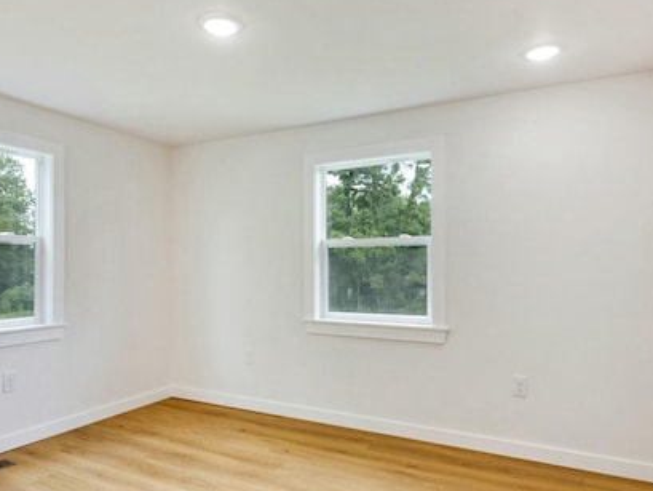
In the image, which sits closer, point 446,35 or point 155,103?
point 446,35

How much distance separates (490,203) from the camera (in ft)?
10.7

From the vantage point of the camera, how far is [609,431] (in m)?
2.91

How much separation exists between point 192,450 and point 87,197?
208 cm

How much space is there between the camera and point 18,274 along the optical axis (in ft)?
11.0

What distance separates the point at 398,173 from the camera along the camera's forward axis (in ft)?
12.1

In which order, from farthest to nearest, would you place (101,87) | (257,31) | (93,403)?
(93,403)
(101,87)
(257,31)

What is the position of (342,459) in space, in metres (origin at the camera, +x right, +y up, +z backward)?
(0.10, -1.36, -3.05)

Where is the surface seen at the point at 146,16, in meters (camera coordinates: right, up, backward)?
(-0.81, 1.02, -2.21)

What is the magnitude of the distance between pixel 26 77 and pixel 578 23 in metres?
2.97

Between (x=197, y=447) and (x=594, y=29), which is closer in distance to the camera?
(x=594, y=29)

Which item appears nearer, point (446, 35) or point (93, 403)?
point (446, 35)

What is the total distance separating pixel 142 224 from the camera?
13.9ft

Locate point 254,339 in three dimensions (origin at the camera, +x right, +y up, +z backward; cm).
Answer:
(-62, -81, -411)

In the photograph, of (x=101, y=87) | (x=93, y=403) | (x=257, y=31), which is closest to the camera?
(x=257, y=31)

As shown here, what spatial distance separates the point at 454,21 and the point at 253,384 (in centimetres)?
309

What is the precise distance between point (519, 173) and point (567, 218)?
0.40 metres

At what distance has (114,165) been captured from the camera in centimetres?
399

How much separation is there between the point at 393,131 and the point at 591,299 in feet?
5.61

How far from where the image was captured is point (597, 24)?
7.73 feet

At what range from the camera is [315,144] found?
3.91 metres

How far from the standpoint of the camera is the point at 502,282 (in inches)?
127

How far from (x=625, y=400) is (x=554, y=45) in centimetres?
202
